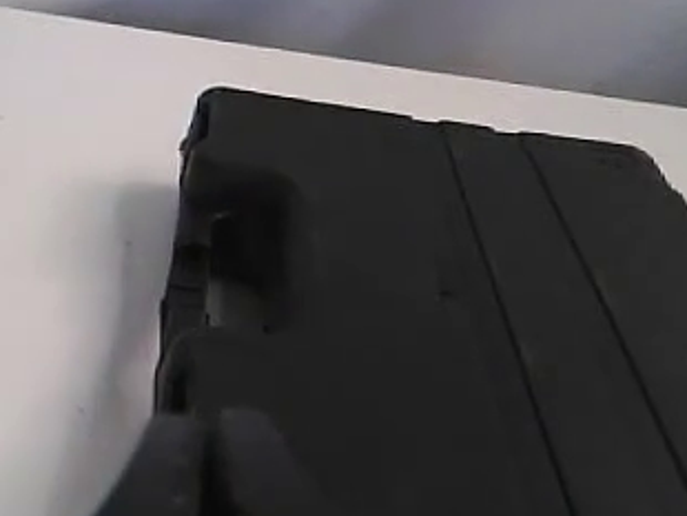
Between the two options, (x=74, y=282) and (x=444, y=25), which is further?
(x=444, y=25)

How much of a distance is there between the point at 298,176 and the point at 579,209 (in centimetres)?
11.3

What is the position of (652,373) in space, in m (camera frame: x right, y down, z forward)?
(0.096, 0.036, 0.363)

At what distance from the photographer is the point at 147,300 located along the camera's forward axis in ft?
1.454

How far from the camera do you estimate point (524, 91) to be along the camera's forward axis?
2.300 ft

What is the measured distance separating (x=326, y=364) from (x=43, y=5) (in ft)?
1.614

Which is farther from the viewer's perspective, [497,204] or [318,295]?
[497,204]

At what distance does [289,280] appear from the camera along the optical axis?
36.8 centimetres

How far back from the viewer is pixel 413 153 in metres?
0.458

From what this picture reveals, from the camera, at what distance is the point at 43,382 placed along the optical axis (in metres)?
0.389

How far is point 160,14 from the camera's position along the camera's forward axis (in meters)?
0.740

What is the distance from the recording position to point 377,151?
45.3 cm

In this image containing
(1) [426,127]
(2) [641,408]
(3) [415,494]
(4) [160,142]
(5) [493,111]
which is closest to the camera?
(3) [415,494]

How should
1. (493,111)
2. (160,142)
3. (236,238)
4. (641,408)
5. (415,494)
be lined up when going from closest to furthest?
(415,494) → (641,408) → (236,238) → (160,142) → (493,111)

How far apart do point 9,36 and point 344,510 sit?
1.446 feet

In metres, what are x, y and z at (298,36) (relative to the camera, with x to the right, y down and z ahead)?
(-0.032, -0.155, 0.764)

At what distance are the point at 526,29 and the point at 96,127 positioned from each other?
0.358 m

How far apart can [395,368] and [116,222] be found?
0.656 feet

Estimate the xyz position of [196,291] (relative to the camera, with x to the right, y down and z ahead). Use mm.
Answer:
(-52, 12, 385)

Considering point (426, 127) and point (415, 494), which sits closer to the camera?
point (415, 494)

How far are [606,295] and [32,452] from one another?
206 mm

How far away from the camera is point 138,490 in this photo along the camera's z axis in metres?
0.095

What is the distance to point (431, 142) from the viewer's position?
469 millimetres
